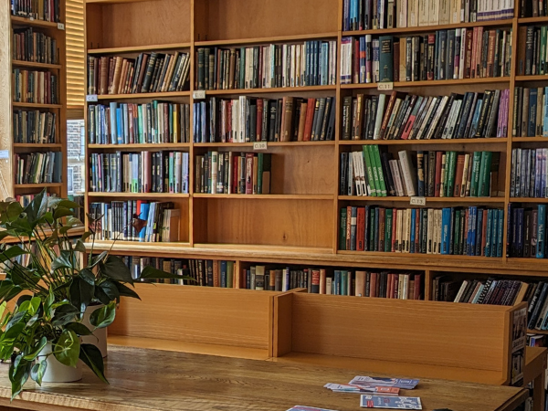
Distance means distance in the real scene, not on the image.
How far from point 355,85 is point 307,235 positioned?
2.83 feet

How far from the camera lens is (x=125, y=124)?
5345 mm

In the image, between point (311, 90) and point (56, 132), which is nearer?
point (311, 90)

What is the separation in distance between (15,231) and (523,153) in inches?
123

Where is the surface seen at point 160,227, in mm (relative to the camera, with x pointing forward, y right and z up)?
(5362, -642, -127)

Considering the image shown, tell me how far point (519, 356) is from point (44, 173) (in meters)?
4.00

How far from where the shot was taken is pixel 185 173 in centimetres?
524

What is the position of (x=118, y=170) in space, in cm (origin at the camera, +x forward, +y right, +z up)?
(540, -89, 20)

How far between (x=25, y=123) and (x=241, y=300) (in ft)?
11.1

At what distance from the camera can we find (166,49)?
17.4 ft

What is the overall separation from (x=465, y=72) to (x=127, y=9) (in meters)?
1.96

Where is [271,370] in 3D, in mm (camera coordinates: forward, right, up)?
(2171, -7, -371)

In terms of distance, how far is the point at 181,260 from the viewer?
5.28 metres

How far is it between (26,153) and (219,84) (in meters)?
1.86

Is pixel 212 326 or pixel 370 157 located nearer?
pixel 212 326

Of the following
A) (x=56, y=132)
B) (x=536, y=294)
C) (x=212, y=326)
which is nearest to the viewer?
(x=212, y=326)

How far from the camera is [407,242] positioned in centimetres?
484

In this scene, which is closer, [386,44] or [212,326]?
[212,326]

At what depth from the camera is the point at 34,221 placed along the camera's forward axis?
1980 mm

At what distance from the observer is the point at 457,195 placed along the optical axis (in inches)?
186

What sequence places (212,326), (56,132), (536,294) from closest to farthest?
(212,326) < (536,294) < (56,132)

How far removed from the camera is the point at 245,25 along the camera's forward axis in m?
5.18

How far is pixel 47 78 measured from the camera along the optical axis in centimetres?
643
